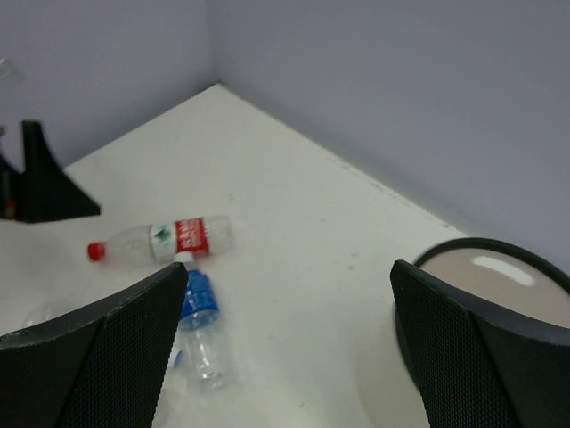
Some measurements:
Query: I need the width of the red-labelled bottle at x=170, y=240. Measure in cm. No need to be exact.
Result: 6
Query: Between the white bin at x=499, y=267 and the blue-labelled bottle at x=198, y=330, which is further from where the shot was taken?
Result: blue-labelled bottle
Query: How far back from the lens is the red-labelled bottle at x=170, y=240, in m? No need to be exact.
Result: 0.55
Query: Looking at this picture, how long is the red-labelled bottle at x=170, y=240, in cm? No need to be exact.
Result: 23
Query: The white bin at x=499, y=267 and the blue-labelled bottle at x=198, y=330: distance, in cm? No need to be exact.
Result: 41
